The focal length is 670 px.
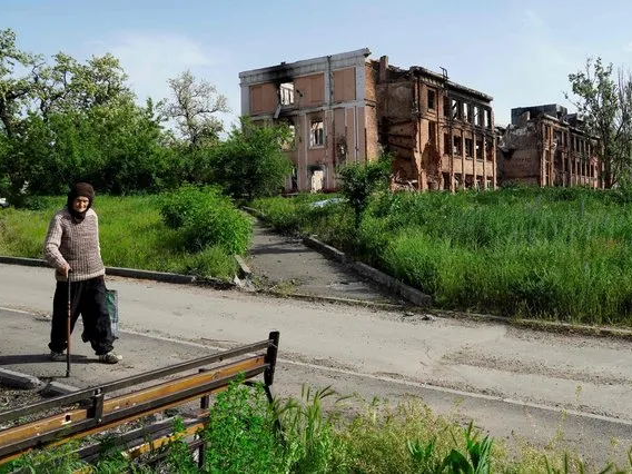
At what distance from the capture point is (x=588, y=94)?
43.9m

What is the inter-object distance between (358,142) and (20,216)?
24.1m

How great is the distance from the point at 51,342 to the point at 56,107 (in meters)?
48.9

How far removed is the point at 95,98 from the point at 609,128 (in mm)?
38399

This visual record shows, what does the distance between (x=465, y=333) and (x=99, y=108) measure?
4597 centimetres

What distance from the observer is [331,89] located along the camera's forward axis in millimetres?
45530

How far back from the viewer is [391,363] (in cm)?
775

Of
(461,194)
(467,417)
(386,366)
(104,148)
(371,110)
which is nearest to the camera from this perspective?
(467,417)

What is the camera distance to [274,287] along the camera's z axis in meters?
13.3

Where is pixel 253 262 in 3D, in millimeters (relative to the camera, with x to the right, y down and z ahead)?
(-1509, 601, 16064)

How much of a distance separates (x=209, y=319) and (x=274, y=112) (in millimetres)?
39294

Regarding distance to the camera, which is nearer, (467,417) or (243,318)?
(467,417)

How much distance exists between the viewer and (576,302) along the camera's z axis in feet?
32.5

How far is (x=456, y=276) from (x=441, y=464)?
8177 millimetres

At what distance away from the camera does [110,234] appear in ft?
60.7

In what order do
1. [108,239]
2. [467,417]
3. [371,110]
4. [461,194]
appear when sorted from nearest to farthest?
[467,417], [108,239], [461,194], [371,110]

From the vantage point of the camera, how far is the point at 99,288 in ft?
24.2

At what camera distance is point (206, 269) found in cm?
1416

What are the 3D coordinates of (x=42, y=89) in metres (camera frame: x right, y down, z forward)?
(-20.95, -11.31, 51.33)

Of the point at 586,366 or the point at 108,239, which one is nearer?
the point at 586,366

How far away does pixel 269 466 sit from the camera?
335 centimetres

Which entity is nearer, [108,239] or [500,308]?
[500,308]

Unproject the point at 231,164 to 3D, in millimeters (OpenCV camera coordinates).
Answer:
(-3769, -3270, 30019)
